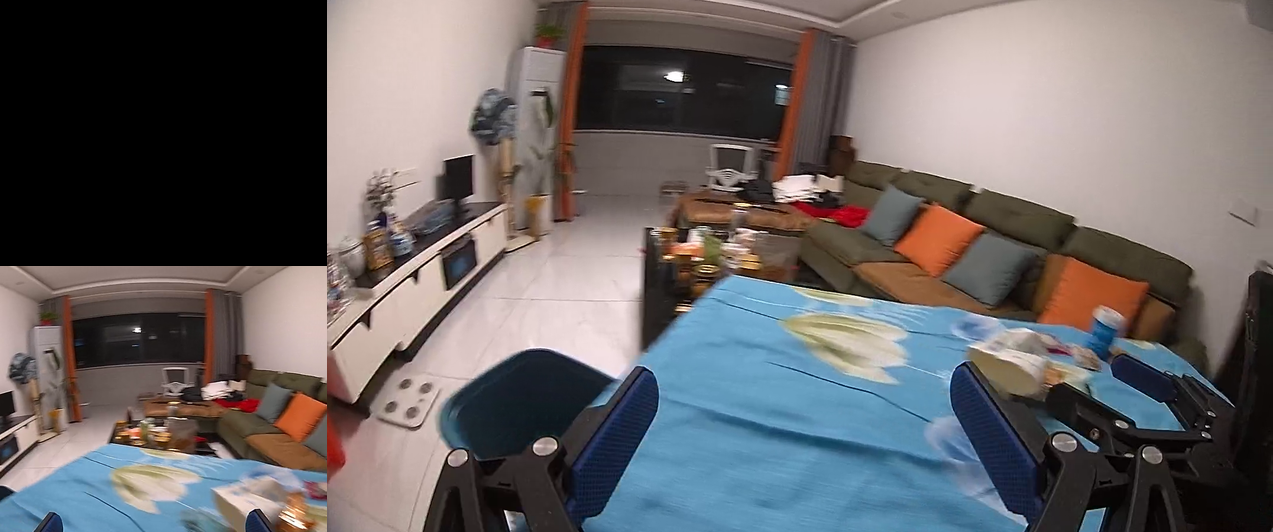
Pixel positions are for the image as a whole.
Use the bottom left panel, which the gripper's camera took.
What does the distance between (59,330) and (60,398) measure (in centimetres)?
128.9

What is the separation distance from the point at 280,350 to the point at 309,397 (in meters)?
1.213

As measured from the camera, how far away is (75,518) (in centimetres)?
26.7

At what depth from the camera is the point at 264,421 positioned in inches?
88.18

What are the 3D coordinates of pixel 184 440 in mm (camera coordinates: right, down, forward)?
(119, 230, 1246)

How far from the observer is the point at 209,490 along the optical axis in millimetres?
353

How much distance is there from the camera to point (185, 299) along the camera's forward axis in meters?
4.811

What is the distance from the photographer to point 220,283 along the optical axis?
3801 millimetres

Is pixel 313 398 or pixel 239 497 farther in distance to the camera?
pixel 313 398

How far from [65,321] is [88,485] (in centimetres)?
428.0

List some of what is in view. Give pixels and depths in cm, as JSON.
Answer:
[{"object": "tissue pack", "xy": [247, 502], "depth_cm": 22.8}, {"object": "blue flowered cloth", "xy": [92, 528], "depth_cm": 24.9}]

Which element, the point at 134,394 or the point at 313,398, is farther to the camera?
the point at 134,394

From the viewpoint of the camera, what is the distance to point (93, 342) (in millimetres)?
4856

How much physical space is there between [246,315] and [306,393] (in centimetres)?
255.1

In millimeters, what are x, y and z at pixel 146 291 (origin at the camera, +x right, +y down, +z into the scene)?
(-298, -2173, 4145)

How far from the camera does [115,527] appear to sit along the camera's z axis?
256mm

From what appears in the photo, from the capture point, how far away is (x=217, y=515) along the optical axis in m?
0.287

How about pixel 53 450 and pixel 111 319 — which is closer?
pixel 53 450
